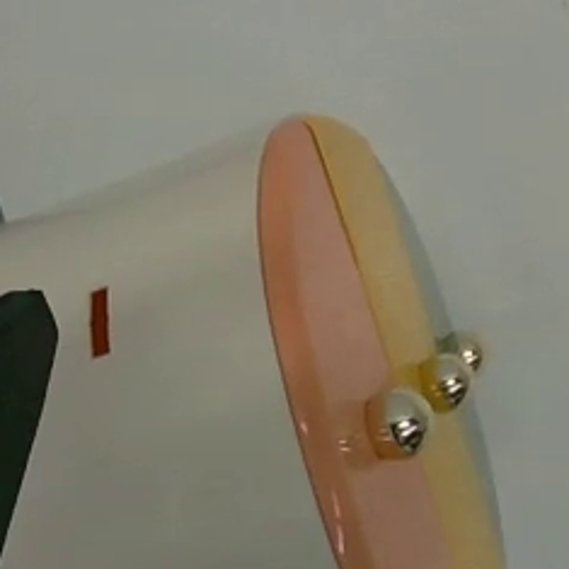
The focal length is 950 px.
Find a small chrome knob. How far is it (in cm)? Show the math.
Position in the image: (398, 412)
Edges: (400, 388), (400, 458)
Size in pixels = 458 - 388 = 70 px
Actual size ≈ 2.1 cm
Depth = focal length · actual size / size in pixels = 950 · 2.1 / 70 = 28.5 cm
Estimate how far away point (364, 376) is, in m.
0.289
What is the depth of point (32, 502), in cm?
28.3
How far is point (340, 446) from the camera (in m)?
0.262
